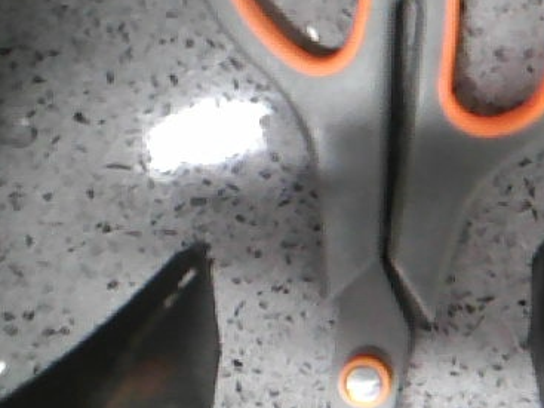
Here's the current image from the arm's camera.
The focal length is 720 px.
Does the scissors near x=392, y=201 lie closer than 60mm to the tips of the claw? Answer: Yes
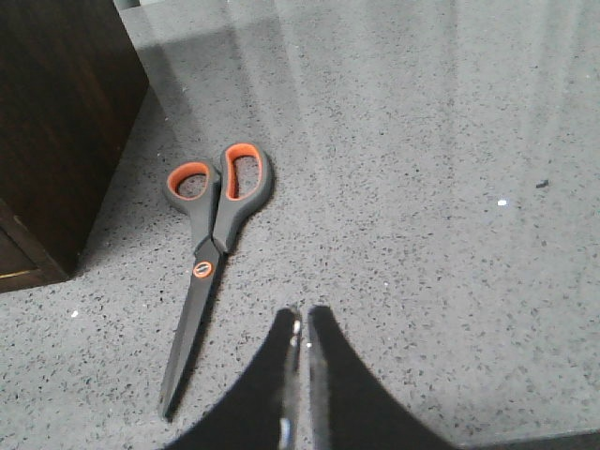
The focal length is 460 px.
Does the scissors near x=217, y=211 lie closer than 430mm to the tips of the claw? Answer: Yes
